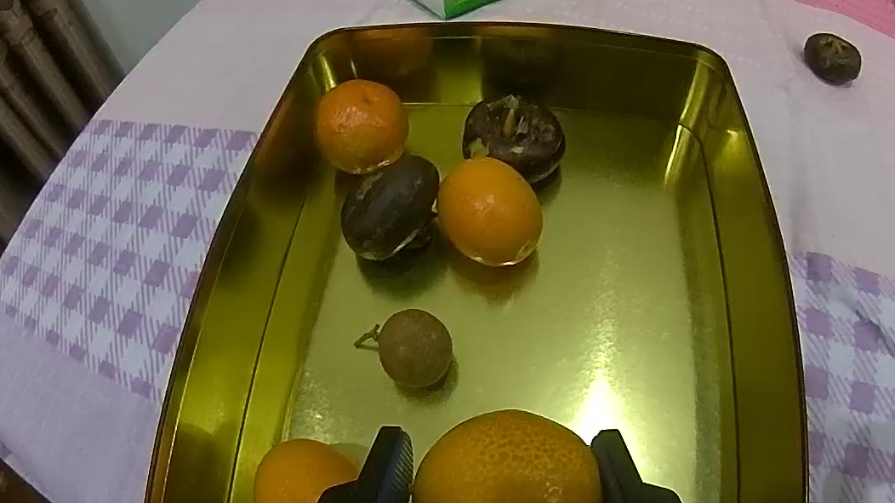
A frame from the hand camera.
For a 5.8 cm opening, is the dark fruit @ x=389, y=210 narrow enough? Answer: Yes
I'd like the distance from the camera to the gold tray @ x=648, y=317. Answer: 18.9 cm
